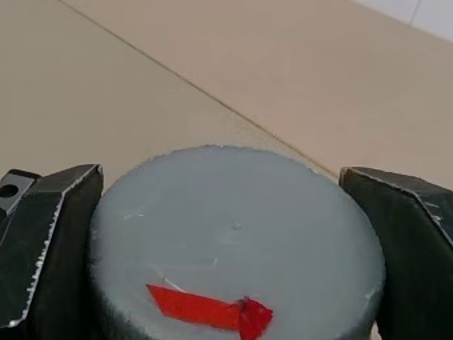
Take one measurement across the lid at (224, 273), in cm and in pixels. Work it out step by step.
Real size ≈ 4.3 cm
Endpoints: (90, 269), (383, 279)
Size in pixels = √((383 − 90)² + (279 − 269)²) = 293 px
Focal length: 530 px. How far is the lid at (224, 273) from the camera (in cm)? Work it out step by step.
Depth = focal length × real size / size in pixels = 530 × 4.3 / 293 = 7.8 cm
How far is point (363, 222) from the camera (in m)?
0.08
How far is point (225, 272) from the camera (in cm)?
7.4
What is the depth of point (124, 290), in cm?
7.3
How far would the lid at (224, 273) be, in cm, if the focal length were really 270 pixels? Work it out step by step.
Depth = focal length × real size / size in pixels = 270 × 4.3 / 293 = 4.0 cm
